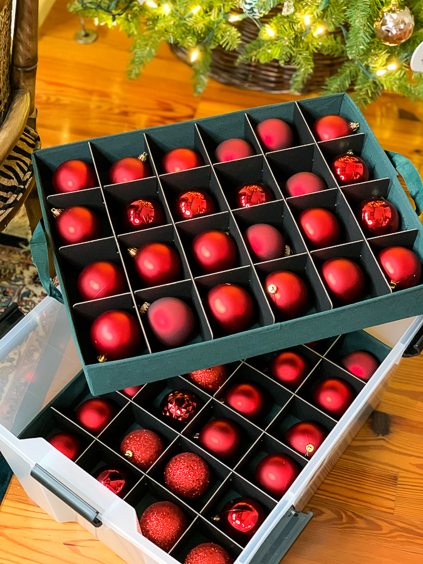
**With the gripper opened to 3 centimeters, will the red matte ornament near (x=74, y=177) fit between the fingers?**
No.

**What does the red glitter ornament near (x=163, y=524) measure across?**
Probably around 7.0 centimeters.

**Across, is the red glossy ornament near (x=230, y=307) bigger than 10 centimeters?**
No.

